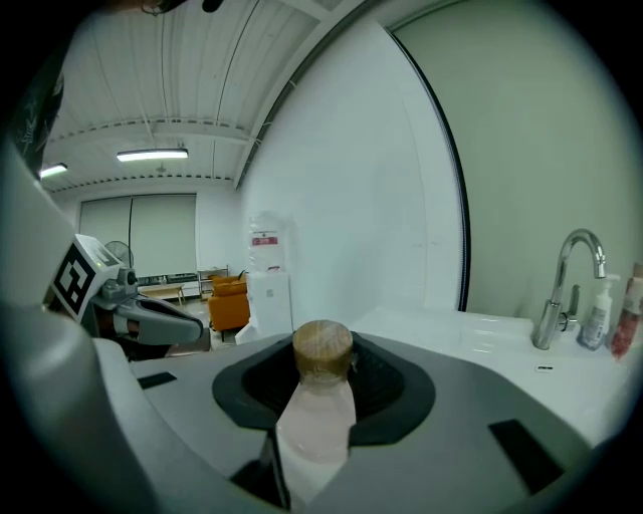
The depth of the round wooden cap at x=323, y=346 is 83mm.
Seen from the camera, the spot at x=268, y=137 lies at a depth of 1674mm.
The camera is separated from the spot at x=200, y=238 by 3070mm.
The Euclidean distance from the round wooden cap at x=323, y=346 to the spot at x=344, y=248 measures 639mm.
